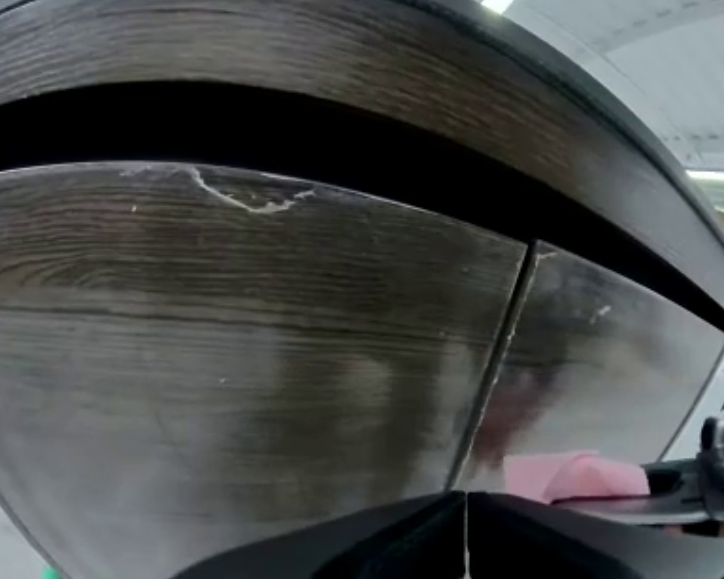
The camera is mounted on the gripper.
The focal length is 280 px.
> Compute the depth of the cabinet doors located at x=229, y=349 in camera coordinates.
about 125 mm
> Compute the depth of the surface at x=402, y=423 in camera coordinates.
about 145 mm
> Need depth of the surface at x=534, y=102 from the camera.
about 107 mm
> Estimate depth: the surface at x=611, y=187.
about 118 mm
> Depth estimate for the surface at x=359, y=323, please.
about 129 mm
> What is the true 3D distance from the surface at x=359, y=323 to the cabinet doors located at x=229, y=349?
about 58 mm
